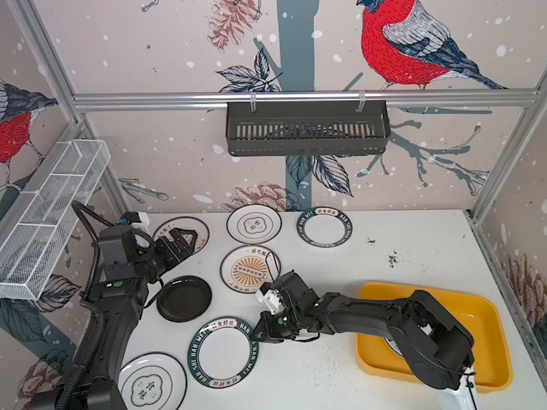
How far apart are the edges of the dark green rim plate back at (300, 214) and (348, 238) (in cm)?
17.6
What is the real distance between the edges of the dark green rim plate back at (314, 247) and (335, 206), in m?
0.179
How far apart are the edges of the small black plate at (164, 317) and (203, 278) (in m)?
0.148
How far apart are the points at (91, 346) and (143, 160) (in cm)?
76.2
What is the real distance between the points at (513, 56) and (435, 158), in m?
0.312
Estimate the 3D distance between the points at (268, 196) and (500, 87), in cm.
71.4
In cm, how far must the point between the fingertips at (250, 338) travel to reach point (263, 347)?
4.6
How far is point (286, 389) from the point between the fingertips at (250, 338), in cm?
15.0
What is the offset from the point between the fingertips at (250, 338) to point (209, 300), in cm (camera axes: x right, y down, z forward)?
-11.9, -8.2, 8.1
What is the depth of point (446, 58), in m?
0.893
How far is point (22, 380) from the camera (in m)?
0.786
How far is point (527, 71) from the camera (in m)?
0.905
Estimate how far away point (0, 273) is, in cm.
67.8
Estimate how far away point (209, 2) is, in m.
0.804
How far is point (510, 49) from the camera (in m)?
0.877
